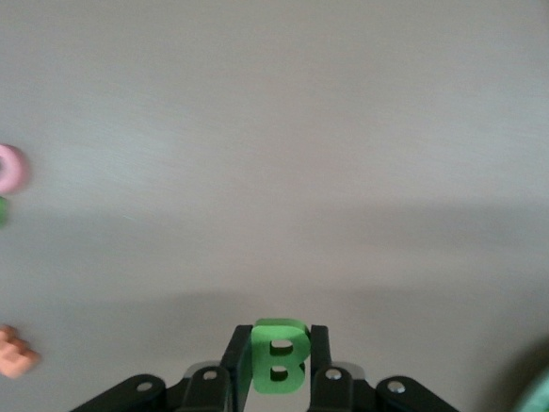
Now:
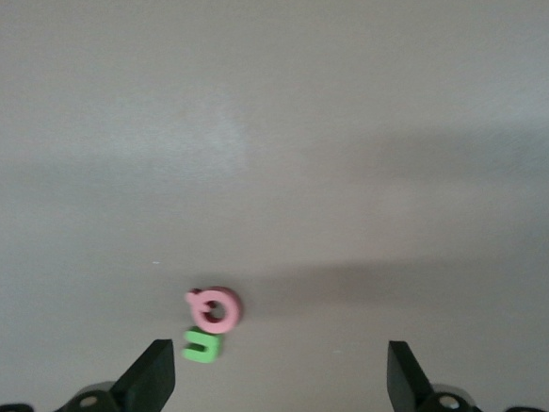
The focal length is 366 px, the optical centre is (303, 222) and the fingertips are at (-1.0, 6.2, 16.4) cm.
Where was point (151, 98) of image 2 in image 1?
out of view
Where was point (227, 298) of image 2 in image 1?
[9, 154]
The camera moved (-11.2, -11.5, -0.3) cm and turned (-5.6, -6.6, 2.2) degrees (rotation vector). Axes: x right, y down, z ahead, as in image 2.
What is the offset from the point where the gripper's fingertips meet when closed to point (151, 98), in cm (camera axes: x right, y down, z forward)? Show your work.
In image 1: out of view, so can't triangulate
Depth by eye ≈ 23.8 cm
Right of the camera = (x - centre x) * depth / focal length = (151 - 303) * 23.8 / 366 = -9.9 cm
Down from the camera = (y - centre y) * depth / focal length = (98 - 222) * 23.8 / 366 = -8.1 cm
Offset = (right, down, depth) - fingertips = (-9.9, -8.1, 23.8) - (-1.0, 6.2, 16.4) = (-8.9, -14.3, 7.4) cm
Between the fingers? no
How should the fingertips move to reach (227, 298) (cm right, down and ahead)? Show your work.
In image 1: (9, 154)
Lens distortion: small
Without the rotation = (9, 154) rotated by (5.6, 6.6, -2.2) degrees = (65, 133)
Shift in y = 133 - 298 = -165 px
Pixels from centre = 133 - 222 = -89 px
Depth = (focal length * move down - pixels from centre * move ahead) / shift = (366 * (-11.5) - (-89) * (-0.3)) / (-165) = (-4209 - 26.7) / (-165) = -4235.7 / (-165) = 25.7 cm
Right of the camera = (x - centre x) * depth / focal length = (227 - 303) * 25.7 / 366 = -5.3 cm
Down from the camera = (y - centre y) * depth / focal length = (298 - 222) * 25.7 / 366 = 5.3 cm
Offset = (right, down, depth) - fingertips = (-5.3, 5.3, 25.7) - (-1.0, 6.2, 16.4) = (-4.3, -0.9, 9.3) cm
Between the fingers? no
